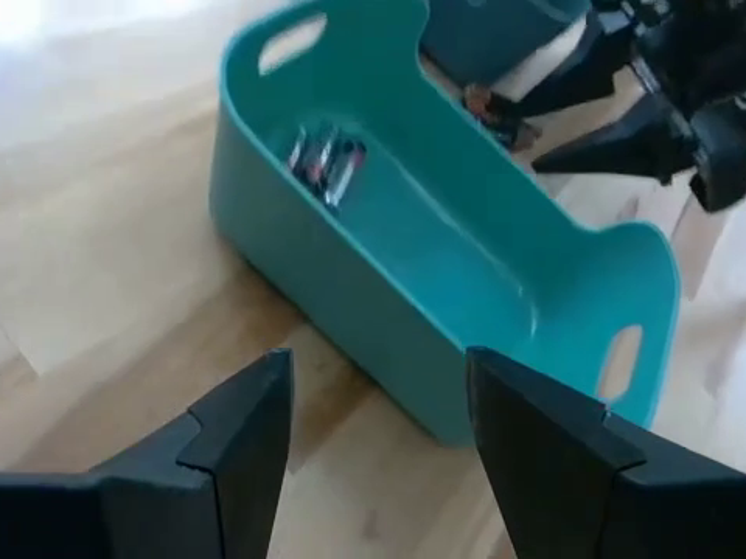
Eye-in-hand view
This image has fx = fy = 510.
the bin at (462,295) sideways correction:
57 mm to the right.
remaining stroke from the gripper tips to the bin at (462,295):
165 mm.
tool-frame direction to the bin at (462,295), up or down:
Down.
